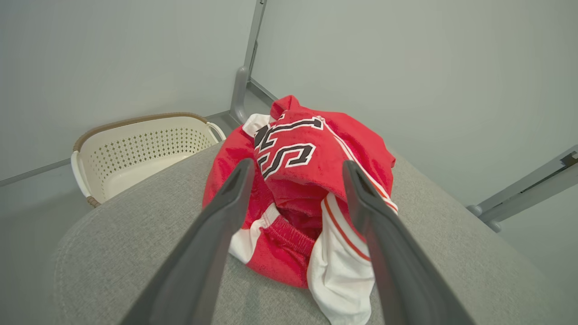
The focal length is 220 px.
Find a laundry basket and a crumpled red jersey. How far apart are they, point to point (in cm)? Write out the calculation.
Laundry basket: at (149, 144), depth ~ 60.2 cm
Crumpled red jersey: at (311, 149), depth ~ 17.4 cm
Gap in the image plane ~ 40.2 cm
Depth gap = 60.2 - 17.4 = 42.8 cm
Distance = sqrt(gap in the image plane**2 + depth gap**2) = sqrt(40.2**2 + 42.8**2) = 58.7 cm
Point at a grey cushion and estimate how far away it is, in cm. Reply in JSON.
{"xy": [113, 253], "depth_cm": 19.3}
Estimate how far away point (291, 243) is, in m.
0.20
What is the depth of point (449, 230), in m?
0.32
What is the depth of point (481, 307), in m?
0.25
